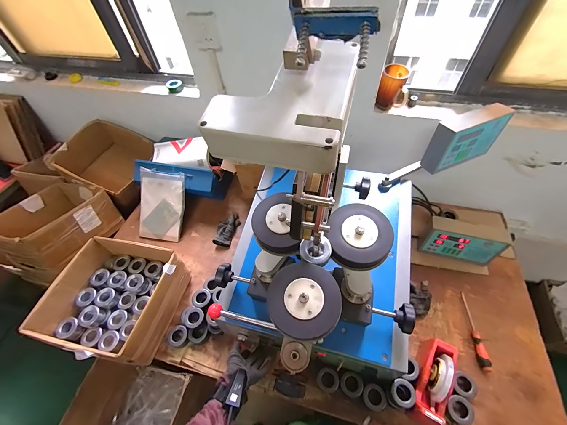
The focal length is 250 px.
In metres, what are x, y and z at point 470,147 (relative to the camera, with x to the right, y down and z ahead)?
(0.544, -0.191, 0.730)

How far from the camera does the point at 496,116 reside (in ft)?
2.241

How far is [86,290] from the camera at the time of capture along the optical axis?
2.734 feet

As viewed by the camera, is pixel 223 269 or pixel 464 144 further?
pixel 464 144

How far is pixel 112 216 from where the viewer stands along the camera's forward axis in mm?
1049

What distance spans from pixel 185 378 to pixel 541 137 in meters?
1.353

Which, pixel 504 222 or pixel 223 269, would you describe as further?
pixel 504 222

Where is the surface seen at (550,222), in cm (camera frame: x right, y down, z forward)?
(113.6, 4.4, 106.5)

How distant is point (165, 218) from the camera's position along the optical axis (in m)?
1.001

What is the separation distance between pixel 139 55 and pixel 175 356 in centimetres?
116.6

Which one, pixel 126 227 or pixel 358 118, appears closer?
pixel 358 118

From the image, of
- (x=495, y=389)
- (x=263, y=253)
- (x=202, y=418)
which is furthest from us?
(x=495, y=389)

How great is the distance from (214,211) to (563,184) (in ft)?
4.546

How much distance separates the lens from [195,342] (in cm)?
77.3

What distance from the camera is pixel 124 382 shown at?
0.861m

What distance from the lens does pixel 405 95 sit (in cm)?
78.7

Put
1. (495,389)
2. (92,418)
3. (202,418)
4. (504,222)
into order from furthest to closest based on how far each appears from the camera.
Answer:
1. (504,222)
2. (92,418)
3. (495,389)
4. (202,418)

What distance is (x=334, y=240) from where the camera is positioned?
20.21 inches

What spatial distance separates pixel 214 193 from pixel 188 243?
22.9 cm

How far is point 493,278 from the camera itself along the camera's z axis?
33.74 inches

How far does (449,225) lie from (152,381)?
1189mm

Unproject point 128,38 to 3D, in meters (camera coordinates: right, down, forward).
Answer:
(-0.611, -0.686, 0.989)

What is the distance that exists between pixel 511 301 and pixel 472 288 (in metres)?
0.107
